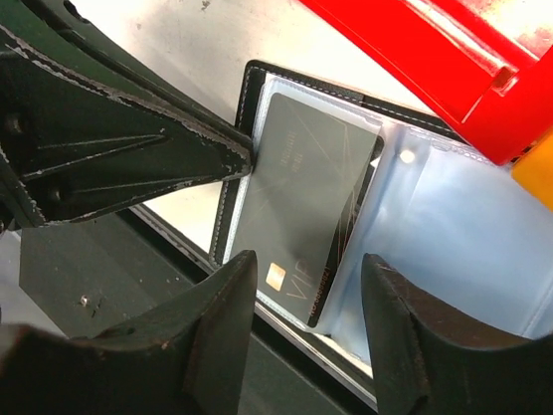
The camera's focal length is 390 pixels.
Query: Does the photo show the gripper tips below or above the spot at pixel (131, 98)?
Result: below
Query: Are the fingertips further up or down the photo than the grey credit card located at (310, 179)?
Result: down
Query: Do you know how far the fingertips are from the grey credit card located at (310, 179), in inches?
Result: 1.4
